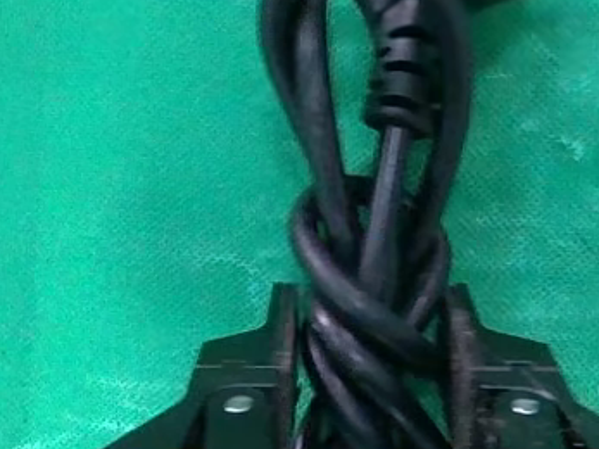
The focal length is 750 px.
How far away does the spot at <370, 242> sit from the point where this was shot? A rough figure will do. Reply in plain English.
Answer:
It's about 14 centimetres away.
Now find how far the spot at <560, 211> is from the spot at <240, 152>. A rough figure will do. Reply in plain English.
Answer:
About 7 centimetres, straight-line.
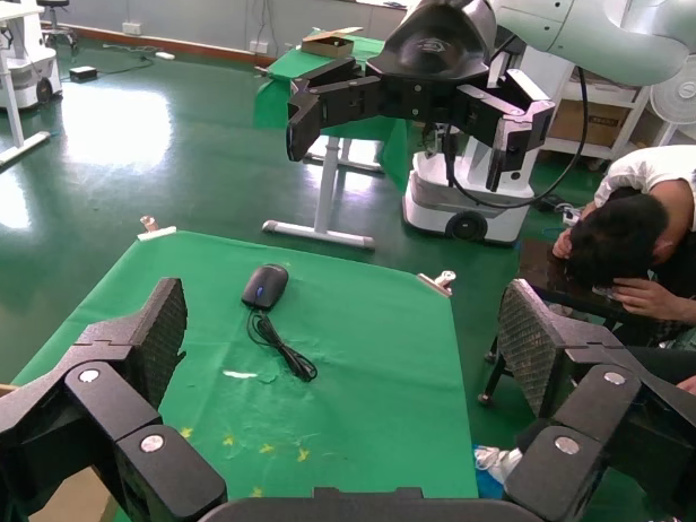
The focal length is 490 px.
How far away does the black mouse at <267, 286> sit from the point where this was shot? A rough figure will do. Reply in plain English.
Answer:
It's about 85 centimetres away.
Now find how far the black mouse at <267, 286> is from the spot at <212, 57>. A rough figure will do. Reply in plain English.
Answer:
About 438 centimetres, straight-line.
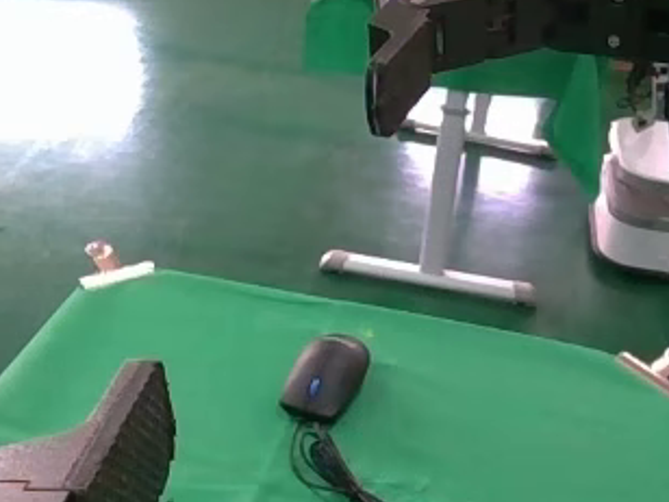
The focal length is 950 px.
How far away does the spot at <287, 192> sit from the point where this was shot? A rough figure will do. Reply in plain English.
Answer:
It's about 271 centimetres away.
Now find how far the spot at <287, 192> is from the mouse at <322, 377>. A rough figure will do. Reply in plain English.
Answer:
About 187 centimetres, straight-line.
